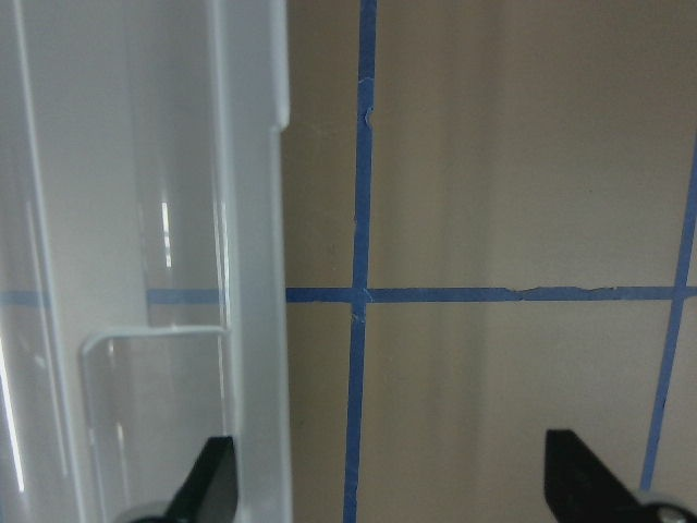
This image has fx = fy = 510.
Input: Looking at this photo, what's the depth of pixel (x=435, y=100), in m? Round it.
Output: 0.32 m
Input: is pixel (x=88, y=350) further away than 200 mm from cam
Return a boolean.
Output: True
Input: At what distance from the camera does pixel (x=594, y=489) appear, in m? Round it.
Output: 0.12 m
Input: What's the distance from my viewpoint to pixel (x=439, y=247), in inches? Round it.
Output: 13 in
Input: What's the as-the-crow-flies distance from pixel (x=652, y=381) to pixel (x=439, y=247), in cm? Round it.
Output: 20 cm
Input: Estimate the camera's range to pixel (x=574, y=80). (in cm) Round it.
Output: 33 cm
